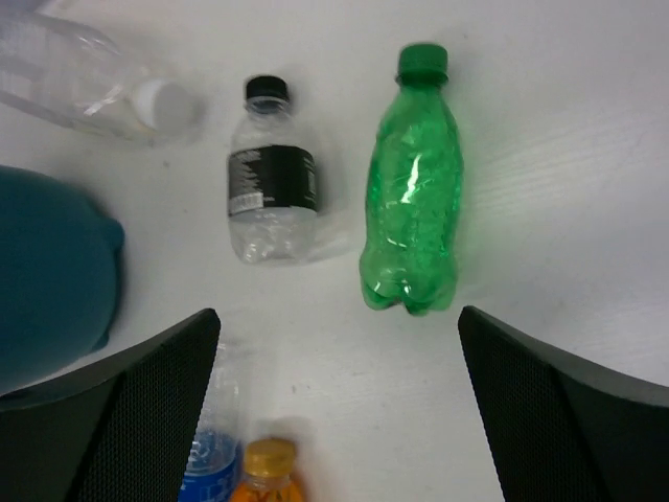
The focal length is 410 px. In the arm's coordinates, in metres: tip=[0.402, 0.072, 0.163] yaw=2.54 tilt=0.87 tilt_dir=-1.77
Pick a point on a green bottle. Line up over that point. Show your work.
Green bottle: at (411, 225)
Where the gripper would land: (412, 273)
Offset right in the image ≈ -0.001 m
Offset up in the image ≈ 0.027 m
Image right, in the arm's axes = (cos(yaw), sin(yaw)) = (cos(2.54), sin(2.54)) = (-0.824, 0.566)
Image up, in the arm's axes = (-sin(yaw), cos(yaw)) = (-0.566, -0.824)
Move = offset right × image right + offset up × image up = -0.001 × (-0.824, 0.566) + 0.027 × (-0.566, -0.824) = (-0.014, -0.023) m
Goal = tip + move = (0.402, 0.072) + (-0.014, -0.023) = (0.388, 0.049) m
Distance to move = √((-0.014)² + (-0.023)²) = 0.027 m
Lined up to begin with (within 0.02 m)? 0.027 ≥ 0.02, so no
